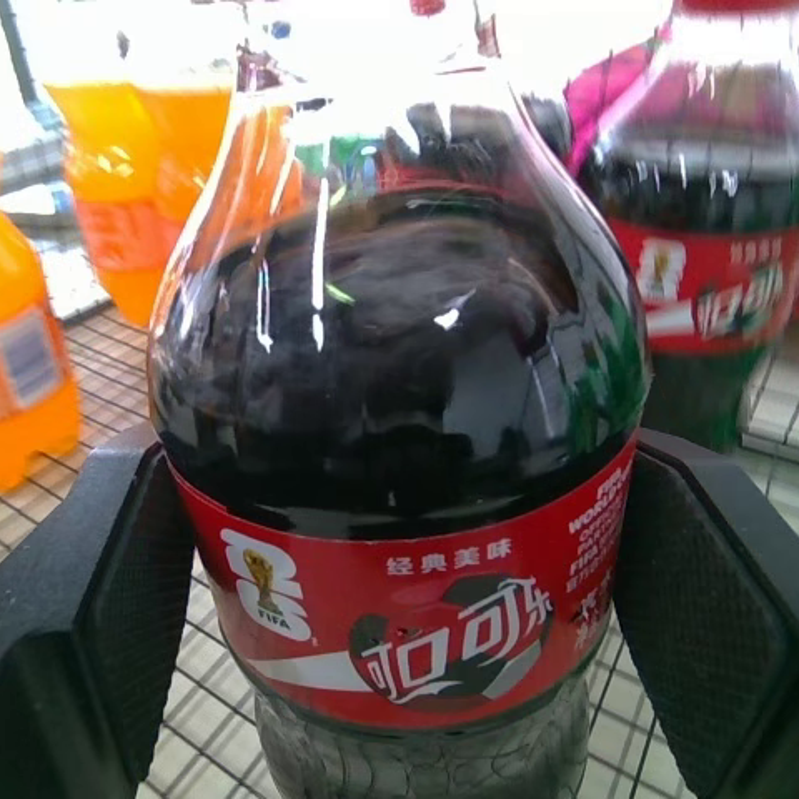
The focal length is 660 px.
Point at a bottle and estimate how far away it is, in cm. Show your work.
Pixel: (363, 595)
Edge pixels: (150, 399), (643, 399)
Apparent size = 643 - 150 = 493 px
Real size ≈ 5.2 cm
Distance = focal length · real size / apparent size = 660 · 5.2 / 493 = 7.0 cm
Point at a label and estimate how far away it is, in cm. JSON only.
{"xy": [441, 631], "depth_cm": 6.6}
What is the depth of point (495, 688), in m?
0.072
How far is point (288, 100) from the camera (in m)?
0.069
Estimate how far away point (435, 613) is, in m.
0.064
